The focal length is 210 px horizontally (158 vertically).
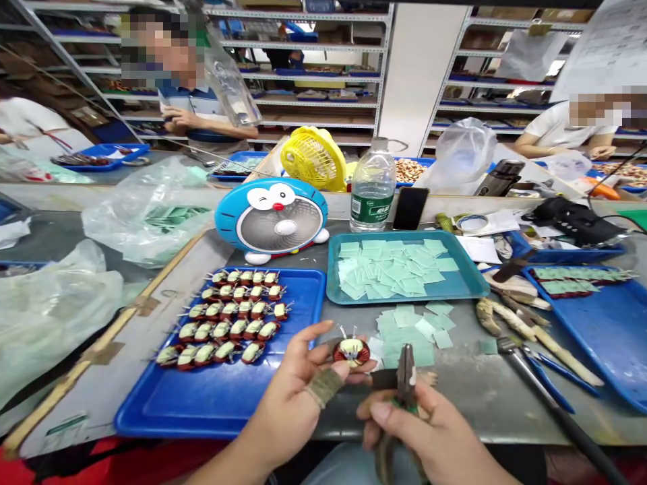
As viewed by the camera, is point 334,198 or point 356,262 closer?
point 356,262

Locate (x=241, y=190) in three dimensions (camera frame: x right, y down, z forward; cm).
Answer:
(-14.3, -12.3, 40.1)

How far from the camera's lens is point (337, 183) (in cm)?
71.5

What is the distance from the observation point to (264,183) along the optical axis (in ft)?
1.327

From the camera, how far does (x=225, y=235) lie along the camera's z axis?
1.451 ft

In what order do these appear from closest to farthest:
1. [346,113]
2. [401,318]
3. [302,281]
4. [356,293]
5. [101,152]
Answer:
[401,318] < [356,293] < [302,281] < [101,152] < [346,113]

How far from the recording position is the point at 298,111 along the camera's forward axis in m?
1.885

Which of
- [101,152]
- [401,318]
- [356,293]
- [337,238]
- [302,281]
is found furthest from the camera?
[101,152]

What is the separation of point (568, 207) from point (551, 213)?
0.037 metres

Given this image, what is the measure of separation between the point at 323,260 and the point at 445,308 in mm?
312

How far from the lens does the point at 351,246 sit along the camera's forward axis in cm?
56.4

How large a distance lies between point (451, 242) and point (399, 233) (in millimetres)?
137

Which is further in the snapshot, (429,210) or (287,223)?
(429,210)

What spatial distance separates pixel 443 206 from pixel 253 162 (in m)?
0.790

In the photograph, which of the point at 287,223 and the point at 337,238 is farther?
the point at 337,238

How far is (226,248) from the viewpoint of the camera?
57.6 cm

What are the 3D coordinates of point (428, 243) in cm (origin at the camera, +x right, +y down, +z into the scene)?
(29.0, 0.4, 55.1)

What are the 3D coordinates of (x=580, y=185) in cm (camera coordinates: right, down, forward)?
(80.0, -23.6, 55.8)

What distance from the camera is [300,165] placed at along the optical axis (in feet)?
2.090

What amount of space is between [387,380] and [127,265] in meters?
0.713

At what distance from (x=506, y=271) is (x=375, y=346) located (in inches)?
14.43

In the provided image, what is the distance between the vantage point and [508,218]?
0.513 metres

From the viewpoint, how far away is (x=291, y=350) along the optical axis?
0.251 m
